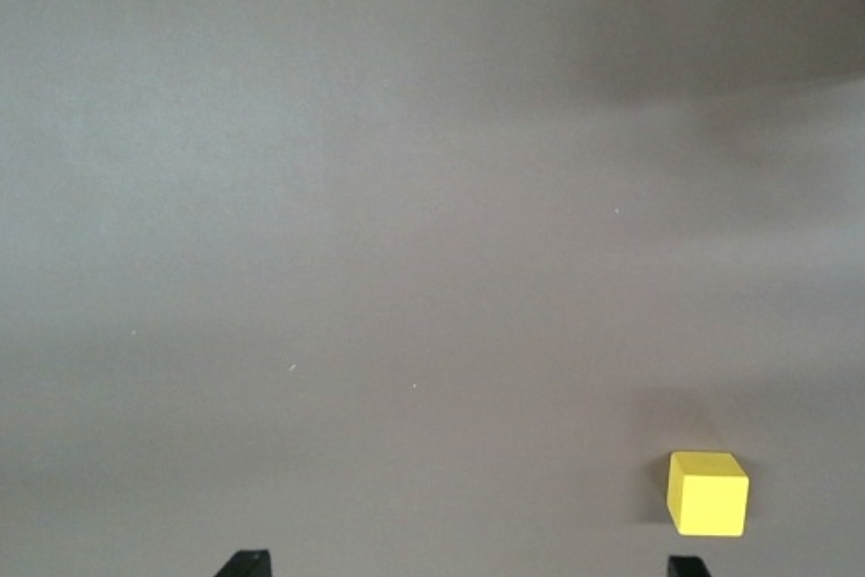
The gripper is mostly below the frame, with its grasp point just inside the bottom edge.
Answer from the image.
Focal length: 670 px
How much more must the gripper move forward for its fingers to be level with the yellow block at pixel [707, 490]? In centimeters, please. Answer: ~32.5 cm
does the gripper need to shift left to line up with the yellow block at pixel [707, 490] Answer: No
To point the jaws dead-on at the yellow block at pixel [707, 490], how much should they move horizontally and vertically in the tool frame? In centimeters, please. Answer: Right: 15.3 cm and down: 10.0 cm
